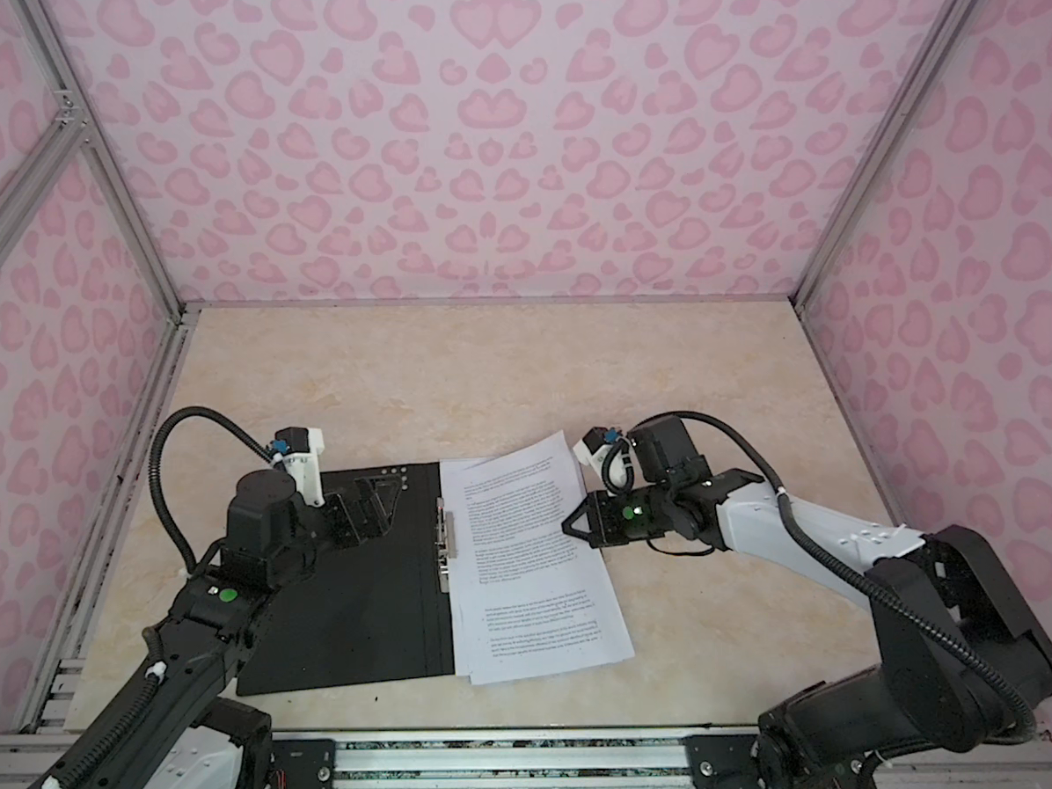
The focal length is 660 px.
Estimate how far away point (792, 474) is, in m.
1.001
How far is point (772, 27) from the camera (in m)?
0.901
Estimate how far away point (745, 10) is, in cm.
88.2
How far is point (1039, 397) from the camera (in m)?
0.789
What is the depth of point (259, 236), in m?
1.154
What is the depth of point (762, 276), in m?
1.239
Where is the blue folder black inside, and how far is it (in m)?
(372, 610), 0.877 m
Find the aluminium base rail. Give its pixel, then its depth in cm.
(605, 785), 74.5 cm
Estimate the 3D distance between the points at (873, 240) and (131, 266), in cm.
124.9
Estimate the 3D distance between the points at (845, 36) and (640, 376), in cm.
56.8
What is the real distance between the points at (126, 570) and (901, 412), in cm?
117.4
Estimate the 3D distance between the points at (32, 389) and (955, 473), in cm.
126.9
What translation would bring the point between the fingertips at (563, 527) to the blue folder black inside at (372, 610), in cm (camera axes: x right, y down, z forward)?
-25.6, 10.7, -1.0
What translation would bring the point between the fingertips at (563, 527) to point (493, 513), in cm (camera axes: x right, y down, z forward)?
-9.1, -0.3, 6.7
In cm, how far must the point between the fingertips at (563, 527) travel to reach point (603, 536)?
11.3
